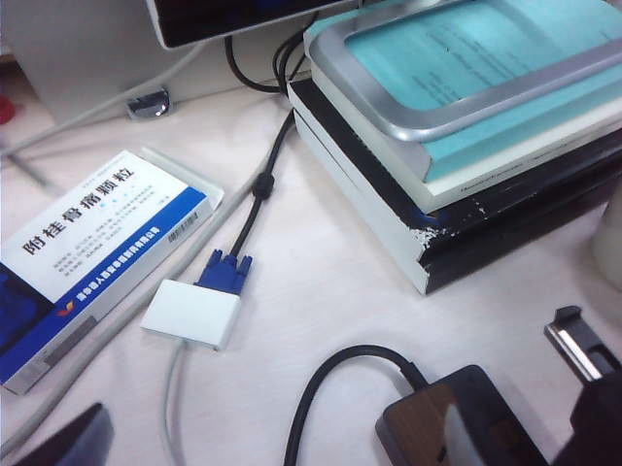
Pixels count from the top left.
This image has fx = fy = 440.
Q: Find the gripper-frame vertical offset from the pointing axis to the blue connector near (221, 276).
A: 110 millimetres down
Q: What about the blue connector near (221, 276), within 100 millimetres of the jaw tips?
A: no
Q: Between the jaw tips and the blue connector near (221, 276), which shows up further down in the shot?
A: the jaw tips
